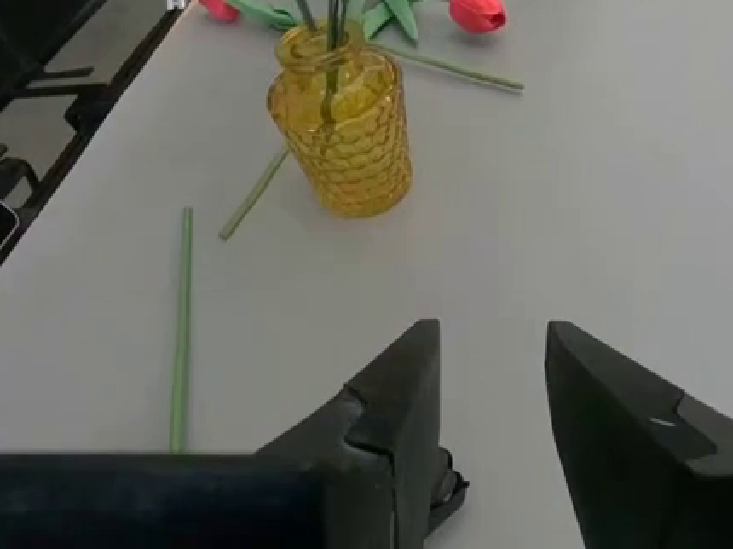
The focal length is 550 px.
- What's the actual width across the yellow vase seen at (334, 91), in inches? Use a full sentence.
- The real-world width of the yellow vase seen at (334, 91) is close to 2.6in.
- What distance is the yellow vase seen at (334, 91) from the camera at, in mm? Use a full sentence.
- The yellow vase seen at (334, 91) appears at a camera distance of 272mm.
